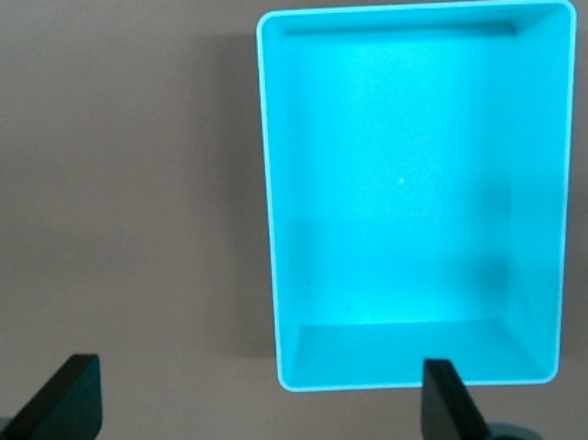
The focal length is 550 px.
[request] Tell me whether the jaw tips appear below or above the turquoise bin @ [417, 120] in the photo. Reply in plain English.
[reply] In the photo, the jaw tips are below the turquoise bin @ [417, 120].
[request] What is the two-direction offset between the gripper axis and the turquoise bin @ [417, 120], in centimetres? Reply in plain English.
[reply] To center the turquoise bin @ [417, 120] on the tool axis, the gripper moves 12.5 cm to the right and 6.3 cm up.
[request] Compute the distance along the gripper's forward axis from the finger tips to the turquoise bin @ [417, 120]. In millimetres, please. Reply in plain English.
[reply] For the fingertips to be even with the turquoise bin @ [417, 120], the arm must advance 375 mm.
